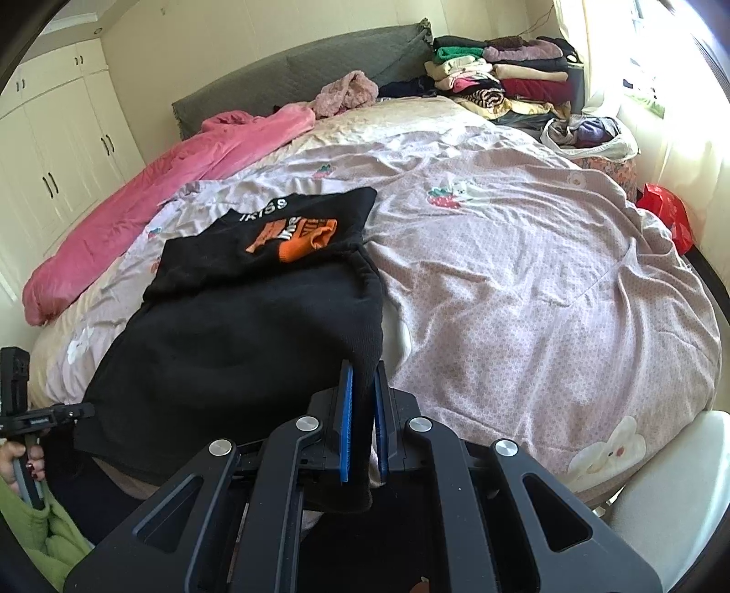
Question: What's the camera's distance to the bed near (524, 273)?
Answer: Approximately 24.9 cm.

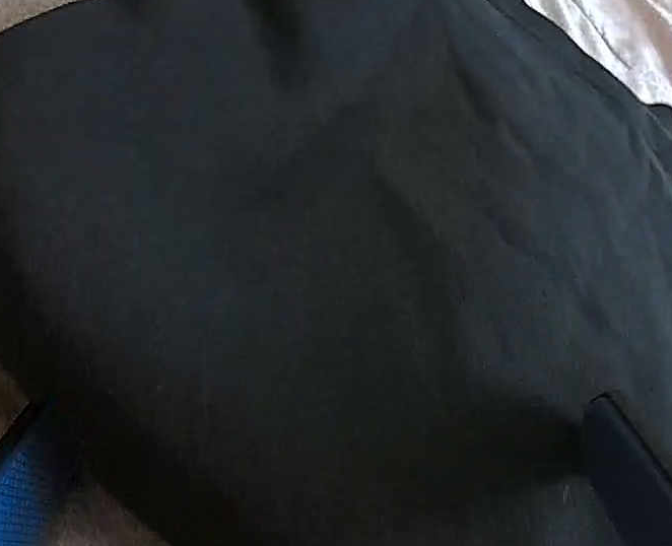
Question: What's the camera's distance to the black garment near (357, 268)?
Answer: Approximately 11.2 cm.

